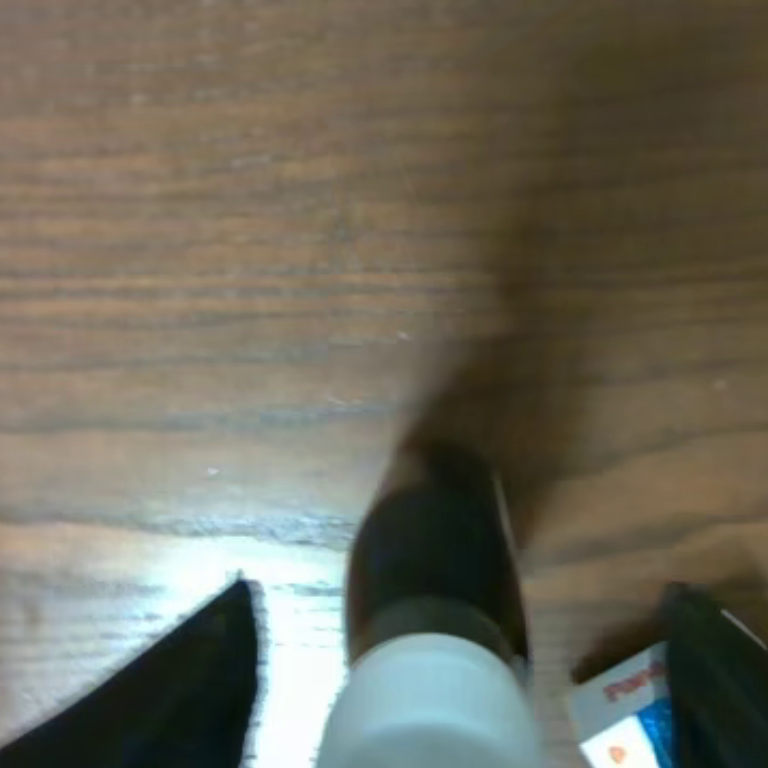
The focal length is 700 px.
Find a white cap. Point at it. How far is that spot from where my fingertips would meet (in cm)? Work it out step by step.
Where the fingertips would meet: at (457, 638), depth ≈ 9.5 cm
White cap: at (434, 709), depth ≈ 8.1 cm
Ahead = object depth - fingertip depth = 8.1 - 9.5 = -1.4 cm
Right of the fingertips ≈ -0.3 cm
Down from the fingertips ≈ 0.3 cm
Distance = √(ahead² + right² + down²) = √((-1.4)² + (-0.3)² + 0.3²) = 1.5 cm
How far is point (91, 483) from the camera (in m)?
0.19
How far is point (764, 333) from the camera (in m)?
0.19
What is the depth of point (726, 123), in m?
0.18
